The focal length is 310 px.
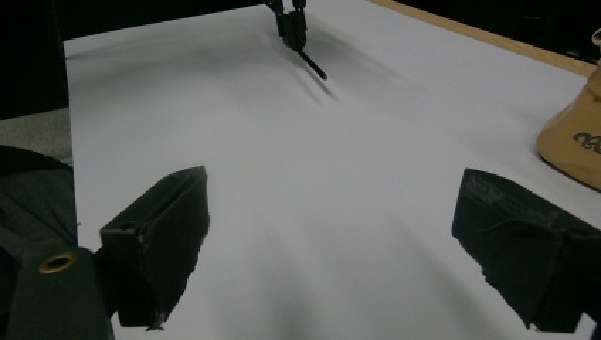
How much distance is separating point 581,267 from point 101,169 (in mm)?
293

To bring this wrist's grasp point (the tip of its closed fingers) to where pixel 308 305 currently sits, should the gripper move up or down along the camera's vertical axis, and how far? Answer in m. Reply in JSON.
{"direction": "down", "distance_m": 0.065}

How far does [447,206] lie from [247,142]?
0.167m

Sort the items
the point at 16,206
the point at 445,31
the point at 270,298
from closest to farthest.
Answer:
the point at 270,298 < the point at 16,206 < the point at 445,31

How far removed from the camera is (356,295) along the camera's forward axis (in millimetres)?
169

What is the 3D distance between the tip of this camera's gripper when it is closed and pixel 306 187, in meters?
0.117

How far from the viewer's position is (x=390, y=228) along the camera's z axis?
0.656ft

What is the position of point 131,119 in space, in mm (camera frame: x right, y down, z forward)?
(-168, -51, 305)

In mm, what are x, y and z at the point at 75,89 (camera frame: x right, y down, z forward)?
(-260, -94, 356)

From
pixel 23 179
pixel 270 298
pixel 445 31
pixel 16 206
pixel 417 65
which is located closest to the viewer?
pixel 270 298

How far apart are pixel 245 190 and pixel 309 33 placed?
319 millimetres

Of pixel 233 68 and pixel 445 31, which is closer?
pixel 233 68

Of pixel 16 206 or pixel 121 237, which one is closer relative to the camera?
pixel 121 237

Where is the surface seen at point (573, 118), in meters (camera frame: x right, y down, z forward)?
(0.190, -0.037, 0.212)

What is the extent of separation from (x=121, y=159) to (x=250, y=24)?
329 millimetres

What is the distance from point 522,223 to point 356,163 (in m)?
0.177

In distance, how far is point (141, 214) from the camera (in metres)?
0.065

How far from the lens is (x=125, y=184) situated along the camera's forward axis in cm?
23.8

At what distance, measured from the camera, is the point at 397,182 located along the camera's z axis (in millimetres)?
230

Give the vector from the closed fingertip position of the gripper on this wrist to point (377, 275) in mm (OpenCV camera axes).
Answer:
(36, 52, 64)

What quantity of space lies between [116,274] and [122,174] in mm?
213

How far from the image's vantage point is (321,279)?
0.579 feet

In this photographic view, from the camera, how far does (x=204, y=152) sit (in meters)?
0.264

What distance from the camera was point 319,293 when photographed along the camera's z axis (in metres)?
0.170

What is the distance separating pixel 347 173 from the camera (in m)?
0.239

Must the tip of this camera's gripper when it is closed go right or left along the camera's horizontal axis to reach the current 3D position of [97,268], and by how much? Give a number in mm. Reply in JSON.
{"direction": "left", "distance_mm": 48}

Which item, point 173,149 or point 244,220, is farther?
point 173,149
